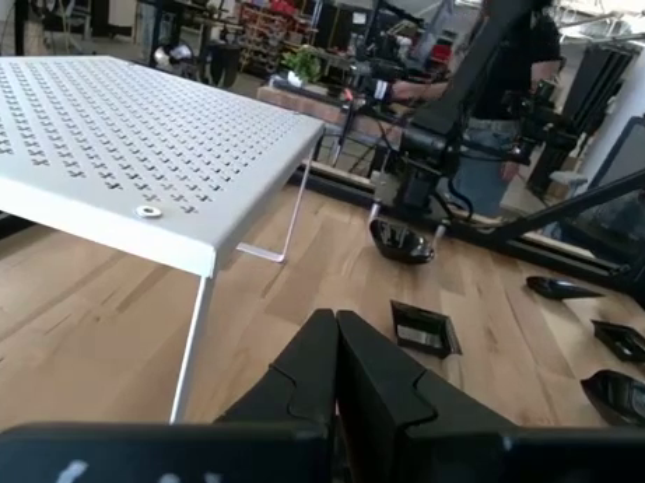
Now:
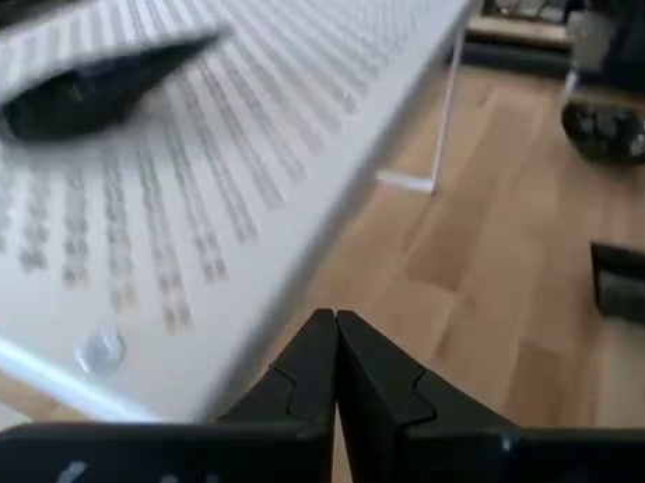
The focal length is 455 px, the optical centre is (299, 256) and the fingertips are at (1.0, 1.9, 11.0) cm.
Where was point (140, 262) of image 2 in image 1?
[153, 186]
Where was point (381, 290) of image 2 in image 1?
[246, 321]
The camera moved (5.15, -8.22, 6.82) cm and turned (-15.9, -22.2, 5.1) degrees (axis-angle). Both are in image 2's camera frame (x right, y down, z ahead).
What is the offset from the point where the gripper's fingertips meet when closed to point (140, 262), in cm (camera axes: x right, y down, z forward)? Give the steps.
In image 1: (153, 186)
Lens distortion: small
Corrected for the turn = (153, 186) rotated by (15.9, 22.2, -5.1) degrees = (319, 59)
Shift in y = 59 - 262 = -203 px
Pixels from centre = 59 - 256 = -197 px
Depth = (focal length · move down - pixels from centre · move ahead) / shift = (455 · (-8.22) - (-197) · 6.82) / (-203) = (-3740.1 - (-1343.54)) / (-203) = -2396.56 / (-203) = 11.8 cm
Right of the camera = (x - centre x) · depth / focal length = (140 - 299) · 11.8 / 455 = -4.1 cm
Down from the camera = (y - centre y) · depth / focal length = (262 - 256) · 11.8 / 455 = 0.2 cm
Offset = (right, down, depth) - fingertips = (-4.1, 0.2, 11.8) - (1.0, 1.9, 11.0) = (-5.1, -1.7, 0.8) cm
Is that point where the fingertips would close? no
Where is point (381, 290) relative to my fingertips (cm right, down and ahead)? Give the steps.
In image 1: (246, 321)
Lens distortion: small
Corrected for the turn = (246, 321) rotated by (15.9, 22.2, -5.1) degrees = (427, 189)
Shift in y = 189 - 290 = -101 px
Pixels from centre = 189 - 256 = -67 px
Depth = (focal length · move down - pixels from centre · move ahead) / shift = (455 · (-8.22) - (-67) · 6.82) / (-101) = (-3740.1 - (-456.94)) / (-101) = -3283.16 / (-101) = 32.5 cm
Right of the camera = (x - centre x) · depth / focal length = (381 - 299) · 32.5 / 455 = 5.9 cm
Down from the camera = (y - centre y) · depth / focal length = (290 - 256) · 32.5 / 455 = 2.4 cm
Offset = (right, down, depth) - fingertips = (5.9, 2.4, 32.5) - (1.0, 1.9, 11.0) = (4.9, 0.5, 21.5) cm
Is that point where the fingertips would close? no
